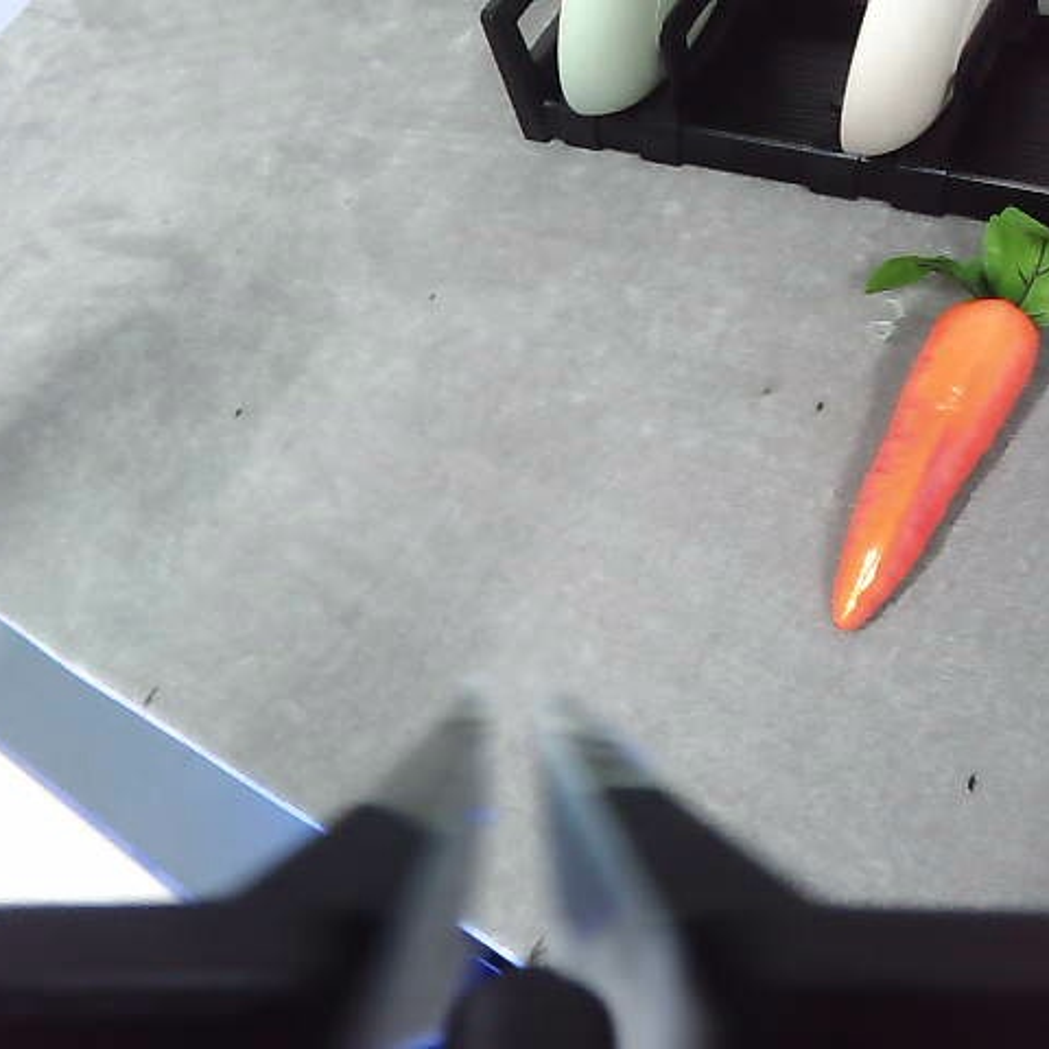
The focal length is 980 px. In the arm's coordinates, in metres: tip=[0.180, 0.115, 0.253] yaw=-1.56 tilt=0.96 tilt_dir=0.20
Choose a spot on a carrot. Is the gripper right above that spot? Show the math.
Carrot: at (936, 451)
Where the gripper would land: (702, 976)
Error right in the image ~ 0.107 m
Error up in the image ~ 0.170 m
Image right, in the arm's axes = (cos(yaw), sin(yaw)) = (cos(-1.56), sin(-1.56)) = (0.011, -1.000)
Image up, in the arm's axes = (-sin(yaw), cos(yaw)) = (1.000, 0.011)
Move = error right * image right + error up * image up = 0.107 * (0.011, -1.000) + 0.170 * (1.000, 0.011) = (0.171, -0.105) m
Target = tip + move = (0.180, 0.115) + (0.171, -0.105) = (0.351, 0.010) m
Length of the move = sqrt(0.171**2 + (-0.105)**2) = 0.201 m
Lined up (within 0.02 m)? 0.201 >= 0.02, so no
